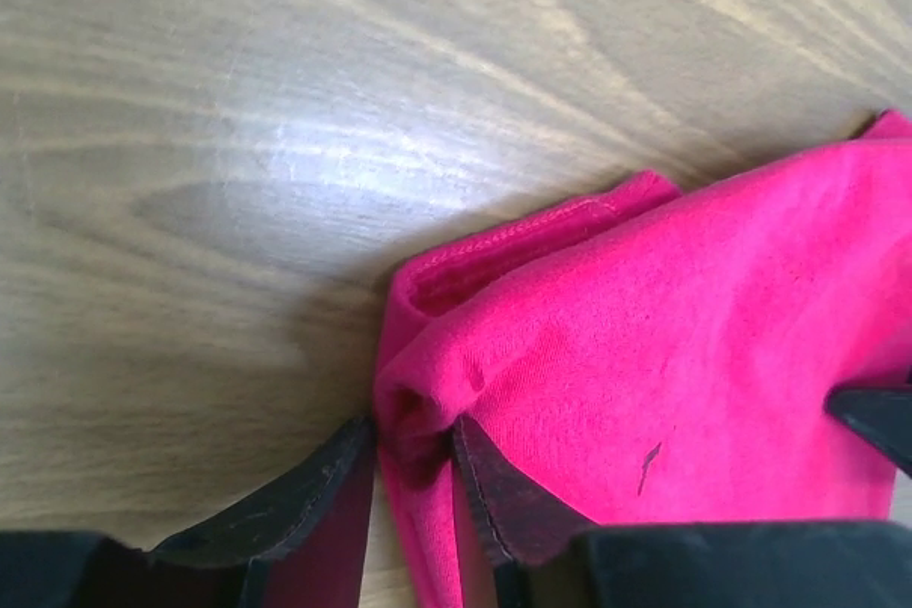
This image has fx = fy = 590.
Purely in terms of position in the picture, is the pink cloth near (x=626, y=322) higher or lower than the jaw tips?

higher

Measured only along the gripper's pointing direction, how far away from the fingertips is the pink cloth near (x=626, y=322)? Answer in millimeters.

32

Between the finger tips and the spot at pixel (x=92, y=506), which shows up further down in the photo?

the spot at pixel (x=92, y=506)

